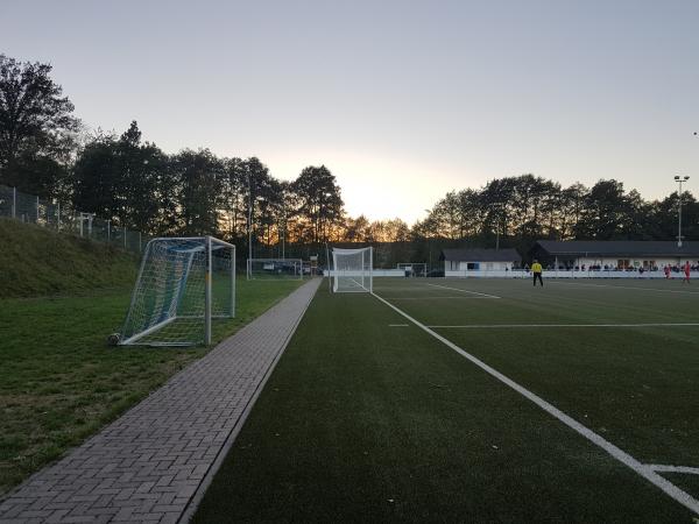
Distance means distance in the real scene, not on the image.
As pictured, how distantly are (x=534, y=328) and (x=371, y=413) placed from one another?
8166 mm

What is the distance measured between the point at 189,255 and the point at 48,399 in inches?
335

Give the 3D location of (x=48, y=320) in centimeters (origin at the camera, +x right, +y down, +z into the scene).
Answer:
(-798, 156, 1317)

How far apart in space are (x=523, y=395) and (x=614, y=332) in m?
6.90

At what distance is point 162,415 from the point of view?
530cm

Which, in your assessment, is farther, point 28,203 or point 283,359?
point 28,203

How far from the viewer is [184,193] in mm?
65250

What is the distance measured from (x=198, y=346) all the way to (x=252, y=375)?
3065mm

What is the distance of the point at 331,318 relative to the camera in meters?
14.9

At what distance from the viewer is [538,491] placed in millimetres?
3434

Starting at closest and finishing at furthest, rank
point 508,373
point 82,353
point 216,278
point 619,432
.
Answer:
1. point 619,432
2. point 508,373
3. point 82,353
4. point 216,278

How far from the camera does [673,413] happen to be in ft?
17.3

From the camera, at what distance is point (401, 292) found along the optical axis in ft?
92.7

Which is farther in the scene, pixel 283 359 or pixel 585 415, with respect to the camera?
pixel 283 359

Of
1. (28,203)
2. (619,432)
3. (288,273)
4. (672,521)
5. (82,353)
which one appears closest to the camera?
(672,521)

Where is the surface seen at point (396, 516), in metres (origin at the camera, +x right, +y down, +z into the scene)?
(0.29, 1.59, 3.10)

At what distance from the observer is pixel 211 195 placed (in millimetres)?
67000

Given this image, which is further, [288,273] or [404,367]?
[288,273]

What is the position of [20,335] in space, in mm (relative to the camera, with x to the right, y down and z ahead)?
(-7003, 1574, 10578)

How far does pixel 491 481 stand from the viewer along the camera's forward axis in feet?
11.8

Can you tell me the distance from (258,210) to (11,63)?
36056 millimetres

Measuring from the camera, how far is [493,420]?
16.5 feet

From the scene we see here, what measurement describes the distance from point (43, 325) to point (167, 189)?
53.2 meters
